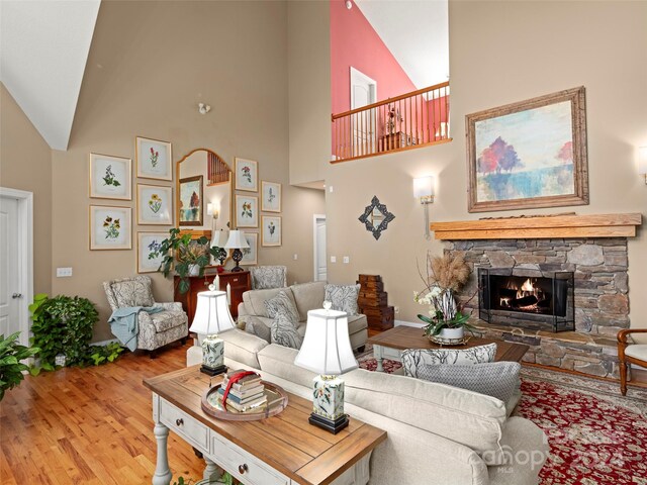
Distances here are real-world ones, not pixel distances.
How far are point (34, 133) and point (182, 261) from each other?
7.74 ft

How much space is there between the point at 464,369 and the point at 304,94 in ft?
22.3

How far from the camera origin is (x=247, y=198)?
6738mm

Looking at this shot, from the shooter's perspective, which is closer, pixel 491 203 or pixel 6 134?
pixel 6 134

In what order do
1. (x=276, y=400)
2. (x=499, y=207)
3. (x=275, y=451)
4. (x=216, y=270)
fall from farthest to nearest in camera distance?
(x=216, y=270) → (x=499, y=207) → (x=276, y=400) → (x=275, y=451)

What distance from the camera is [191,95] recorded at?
586cm

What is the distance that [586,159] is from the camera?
13.9 ft

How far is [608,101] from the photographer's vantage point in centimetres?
414

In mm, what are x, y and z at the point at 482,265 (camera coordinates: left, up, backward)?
(-2208, -315, -4984)

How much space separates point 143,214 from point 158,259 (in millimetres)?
687

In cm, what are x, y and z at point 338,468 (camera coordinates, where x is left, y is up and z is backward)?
(-5, -78, -124)

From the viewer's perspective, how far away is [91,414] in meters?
2.99

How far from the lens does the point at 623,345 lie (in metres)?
3.27

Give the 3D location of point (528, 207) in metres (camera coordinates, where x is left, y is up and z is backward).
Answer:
(-2.65, 0.45, -4.65)

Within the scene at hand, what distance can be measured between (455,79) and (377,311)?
371 centimetres

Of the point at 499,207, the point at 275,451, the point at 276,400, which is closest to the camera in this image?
the point at 275,451

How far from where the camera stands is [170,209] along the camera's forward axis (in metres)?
5.54

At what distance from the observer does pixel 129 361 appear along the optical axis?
4391 millimetres

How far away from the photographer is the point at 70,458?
2.38 metres

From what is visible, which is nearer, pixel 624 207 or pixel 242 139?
pixel 624 207

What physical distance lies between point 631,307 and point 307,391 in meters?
4.13

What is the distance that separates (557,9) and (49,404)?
6965 mm

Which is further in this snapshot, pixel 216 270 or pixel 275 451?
pixel 216 270
